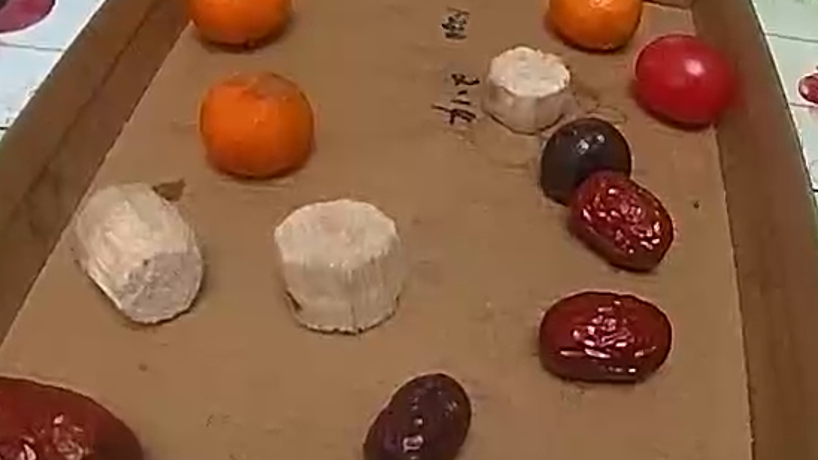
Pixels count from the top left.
<question>Which is horizontally closer to the image's left edge, the red date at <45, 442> or the tomato at <684, 79>?</question>
<answer>the red date</answer>
<question>A gripper starting at the camera moves straight at a fixed speed. Which of the tomato at <684, 79> or the red date takes more time to reach?</question>
<answer>the tomato</answer>
<question>Scanning the image right to left, which of the orange at <253, 120> or the red date would the arm reach last?</question>
<answer>the red date</answer>
<question>If the tomato at <684, 79>'s image x-coordinate (increasing rightward) were mistakenly reported using the orange at <253, 120>'s, would the value be too small or too large?</question>
<answer>too small</answer>
